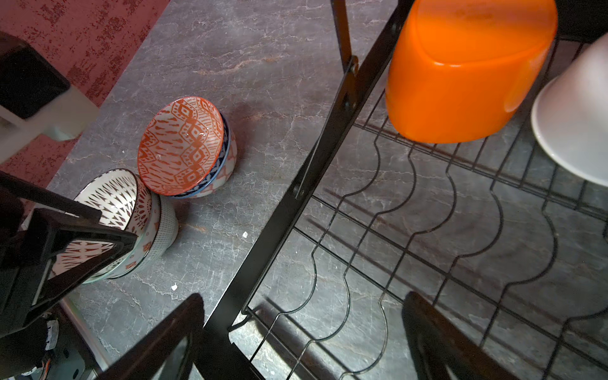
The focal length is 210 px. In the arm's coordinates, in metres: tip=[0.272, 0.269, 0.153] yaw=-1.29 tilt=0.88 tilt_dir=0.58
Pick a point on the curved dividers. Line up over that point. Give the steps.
Curved dividers: pixel (455, 197)
Where the gripper would land: (344, 285)
Offset right in the image ~ 0.113 m
Offset up in the image ~ 0.076 m
Image right, in the arm's axes = (cos(yaw), sin(yaw)) = (cos(-1.29), sin(-1.29)) = (0.277, -0.961)
Image up, in the arm's axes = (-sin(yaw), cos(yaw)) = (0.961, 0.277)
Move = offset right * image right + offset up * image up = 0.113 * (0.277, -0.961) + 0.076 * (0.961, 0.277) = (0.104, -0.088) m
Target = tip + move = (0.272, 0.269) + (0.104, -0.088) = (0.376, 0.181) m
Length of the move = sqrt(0.104**2 + (-0.088)**2) = 0.136 m
Lined up before moving (within 0.02 m)? 0.136 >= 0.02, so no
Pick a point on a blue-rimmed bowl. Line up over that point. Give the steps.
Blue-rimmed bowl: pixel (226, 165)
Where the gripper would land: (344, 285)
Offset right in the image ~ -0.117 m
Offset up in the image ~ 0.123 m
Image right, in the arm's axes = (cos(yaw), sin(yaw)) = (cos(-1.29), sin(-1.29)) = (0.277, -0.961)
Image up, in the arm's axes = (-sin(yaw), cos(yaw)) = (0.961, 0.277)
Move = offset right * image right + offset up * image up = -0.117 * (0.277, -0.961) + 0.123 * (0.961, 0.277) = (0.086, 0.147) m
Target = tip + move = (0.272, 0.269) + (0.086, 0.147) = (0.358, 0.416) m
Length of the move = sqrt(0.086**2 + 0.147**2) = 0.170 m
Lined up before moving (within 0.02 m)? 0.170 >= 0.02, so no
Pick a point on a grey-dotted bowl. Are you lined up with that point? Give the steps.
Grey-dotted bowl: pixel (165, 226)
Where the gripper would land: (344, 285)
Offset right in the image ~ -0.201 m
Offset up in the image ~ 0.062 m
Image right, in the arm's axes = (cos(yaw), sin(yaw)) = (cos(-1.29), sin(-1.29)) = (0.277, -0.961)
Image up, in the arm's axes = (-sin(yaw), cos(yaw)) = (0.961, 0.277)
Move = offset right * image right + offset up * image up = -0.201 * (0.277, -0.961) + 0.062 * (0.961, 0.277) = (0.004, 0.210) m
Target = tip + move = (0.272, 0.269) + (0.004, 0.210) = (0.276, 0.479) m
Length of the move = sqrt(0.004**2 + 0.210**2) = 0.210 m
Lined up (within 0.02 m)? 0.210 >= 0.02, so no
